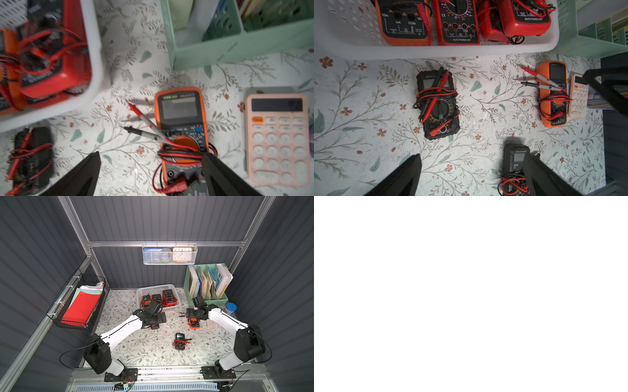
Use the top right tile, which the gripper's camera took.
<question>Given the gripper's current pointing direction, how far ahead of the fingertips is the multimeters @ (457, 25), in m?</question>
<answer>0.190 m</answer>
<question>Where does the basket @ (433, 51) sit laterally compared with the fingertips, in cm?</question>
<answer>left: 4.6 cm</answer>
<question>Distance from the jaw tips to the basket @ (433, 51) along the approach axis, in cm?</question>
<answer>8.2 cm</answer>
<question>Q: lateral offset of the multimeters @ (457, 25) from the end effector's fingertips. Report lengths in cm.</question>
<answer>left: 2.5 cm</answer>
